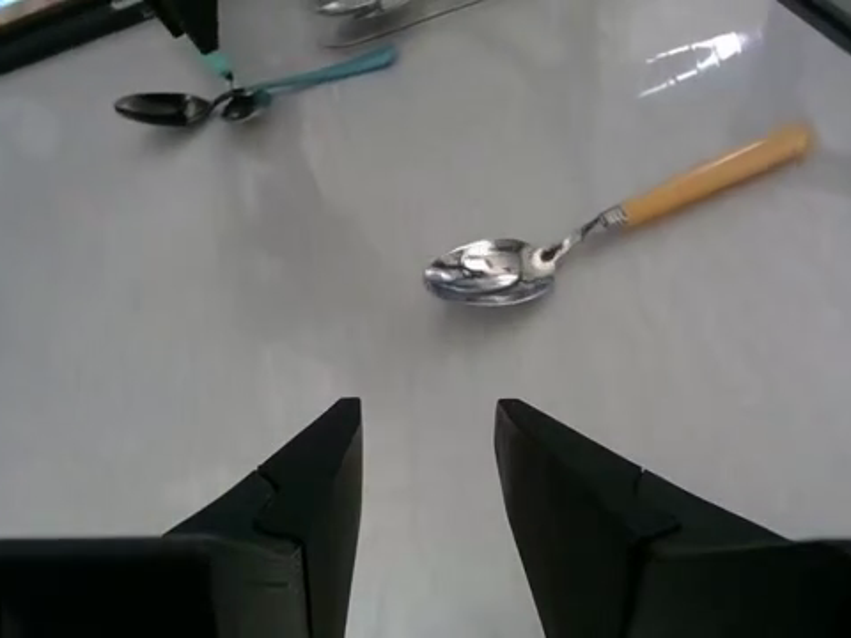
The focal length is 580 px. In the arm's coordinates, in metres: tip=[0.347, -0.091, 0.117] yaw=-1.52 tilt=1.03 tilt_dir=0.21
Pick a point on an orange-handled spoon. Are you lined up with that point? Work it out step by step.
Orange-handled spoon: at (610, 218)
Spot straight below the gripper: (497, 581)
Error right in the image ≈ 0.074 m
Error up in the image ≈ 0.147 m
Image right, in the arm's axes = (cos(yaw), sin(yaw)) = (cos(-1.52), sin(-1.52)) = (0.051, -0.999)
Image up, in the arm's axes = (-sin(yaw), cos(yaw)) = (0.999, 0.051)
Move = error right × image right + error up × image up = 0.074 × (0.051, -0.999) + 0.147 × (0.999, 0.051) = (0.151, -0.066) m
New position = tip + move = (0.347, -0.091) + (0.151, -0.066) = (0.498, -0.157) m
Length of the move = √(0.151² + (-0.066)²) = 0.165 m
Lined up (within 0.02 m)? 0.165 ≥ 0.02, so no
